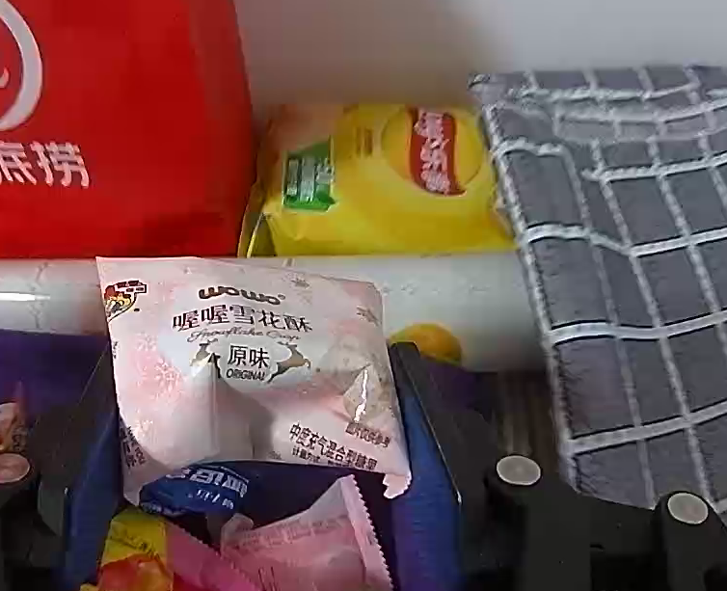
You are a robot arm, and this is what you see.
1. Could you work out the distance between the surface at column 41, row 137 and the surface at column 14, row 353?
Approximately 11.0 centimetres.
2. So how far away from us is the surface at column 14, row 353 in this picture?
26.0 centimetres from the camera.
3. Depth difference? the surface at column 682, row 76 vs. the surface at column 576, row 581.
It's 26.2 centimetres deeper.
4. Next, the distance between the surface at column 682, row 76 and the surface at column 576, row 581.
Estimated: 35.9 centimetres.
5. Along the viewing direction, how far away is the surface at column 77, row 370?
About 26.3 centimetres.
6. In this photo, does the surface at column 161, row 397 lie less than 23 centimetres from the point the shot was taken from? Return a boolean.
True
